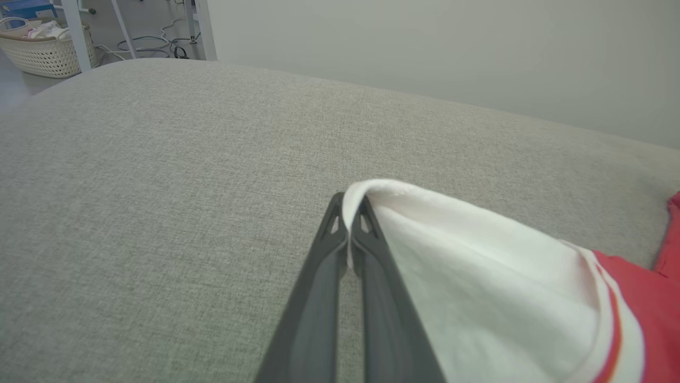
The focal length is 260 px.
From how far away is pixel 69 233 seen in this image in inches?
5.53

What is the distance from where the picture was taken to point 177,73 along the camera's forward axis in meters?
0.302

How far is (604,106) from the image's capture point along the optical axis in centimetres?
51.1

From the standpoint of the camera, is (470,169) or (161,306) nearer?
(161,306)

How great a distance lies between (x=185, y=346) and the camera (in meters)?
0.112

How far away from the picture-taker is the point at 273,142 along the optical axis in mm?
214

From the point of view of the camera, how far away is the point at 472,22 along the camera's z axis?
1.528 ft

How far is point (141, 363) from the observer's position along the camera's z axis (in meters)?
0.106

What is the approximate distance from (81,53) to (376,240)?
120.4 cm

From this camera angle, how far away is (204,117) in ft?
0.763

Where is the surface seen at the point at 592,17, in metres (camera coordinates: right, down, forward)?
(0.436, -0.283, 0.421)

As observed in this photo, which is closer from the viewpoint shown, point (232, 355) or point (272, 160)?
point (232, 355)

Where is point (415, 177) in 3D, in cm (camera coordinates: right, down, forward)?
(5.9, -0.4, 20.4)

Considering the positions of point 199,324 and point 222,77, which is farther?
point 222,77

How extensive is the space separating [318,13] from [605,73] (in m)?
0.569

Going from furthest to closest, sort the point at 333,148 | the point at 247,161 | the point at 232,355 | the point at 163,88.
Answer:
the point at 163,88
the point at 333,148
the point at 247,161
the point at 232,355

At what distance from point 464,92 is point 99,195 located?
0.609 meters

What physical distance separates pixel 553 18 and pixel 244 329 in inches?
24.95

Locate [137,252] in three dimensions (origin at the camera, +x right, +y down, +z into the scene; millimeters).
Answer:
(-110, 39, 137)

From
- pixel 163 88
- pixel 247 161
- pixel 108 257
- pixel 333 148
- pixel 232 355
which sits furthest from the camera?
pixel 163 88

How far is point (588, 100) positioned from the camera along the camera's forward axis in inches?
20.12

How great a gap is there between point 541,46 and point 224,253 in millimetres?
619

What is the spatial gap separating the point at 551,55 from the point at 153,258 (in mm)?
665
